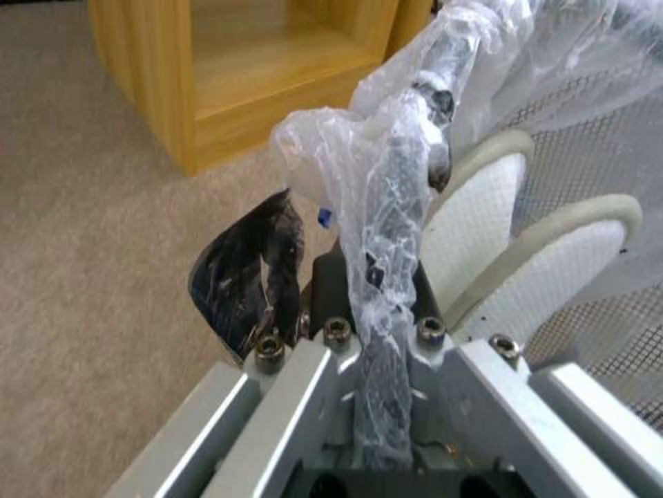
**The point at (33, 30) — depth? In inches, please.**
Approximately 26.3 in.

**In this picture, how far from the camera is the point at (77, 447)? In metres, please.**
Approximately 0.313 m.

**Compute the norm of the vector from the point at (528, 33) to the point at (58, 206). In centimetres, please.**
Approximately 55.6 cm.

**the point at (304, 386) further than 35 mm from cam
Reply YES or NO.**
YES.

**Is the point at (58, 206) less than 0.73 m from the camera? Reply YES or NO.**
YES.

